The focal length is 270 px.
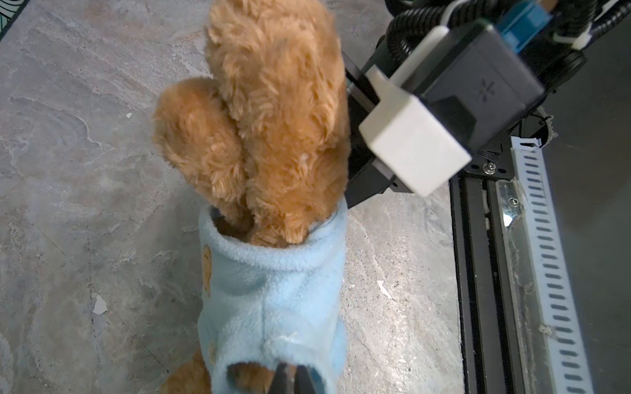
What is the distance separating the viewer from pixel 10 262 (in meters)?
0.275

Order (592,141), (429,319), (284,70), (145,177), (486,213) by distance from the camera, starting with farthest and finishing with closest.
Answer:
(592,141), (486,213), (145,177), (429,319), (284,70)

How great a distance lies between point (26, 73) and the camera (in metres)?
0.389

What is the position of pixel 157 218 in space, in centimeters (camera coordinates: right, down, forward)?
(-19.6, 2.5, 31.7)

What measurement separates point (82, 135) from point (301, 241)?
397mm

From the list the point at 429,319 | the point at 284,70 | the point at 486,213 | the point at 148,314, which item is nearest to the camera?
the point at 284,70

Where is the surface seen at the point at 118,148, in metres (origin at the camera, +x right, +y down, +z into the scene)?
(-0.270, -0.062, 0.352)

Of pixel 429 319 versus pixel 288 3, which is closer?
pixel 288 3

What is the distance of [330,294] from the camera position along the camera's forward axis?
13.7 centimetres

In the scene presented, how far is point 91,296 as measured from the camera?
271 millimetres

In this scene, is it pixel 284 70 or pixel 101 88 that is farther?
pixel 101 88

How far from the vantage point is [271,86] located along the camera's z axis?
110mm

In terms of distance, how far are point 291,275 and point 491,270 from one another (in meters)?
0.311

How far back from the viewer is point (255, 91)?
112 millimetres

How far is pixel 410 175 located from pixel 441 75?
0.030 metres

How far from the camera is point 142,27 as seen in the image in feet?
1.483

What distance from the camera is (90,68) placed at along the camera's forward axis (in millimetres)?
404

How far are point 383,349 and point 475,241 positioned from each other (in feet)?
0.560

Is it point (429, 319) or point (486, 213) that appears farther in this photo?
point (486, 213)

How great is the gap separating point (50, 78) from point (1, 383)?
1.274 feet

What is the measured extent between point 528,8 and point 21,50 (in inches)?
25.15

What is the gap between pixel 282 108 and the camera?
0.113 metres

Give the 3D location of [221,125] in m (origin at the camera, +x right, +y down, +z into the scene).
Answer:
(-0.045, -0.031, 0.126)
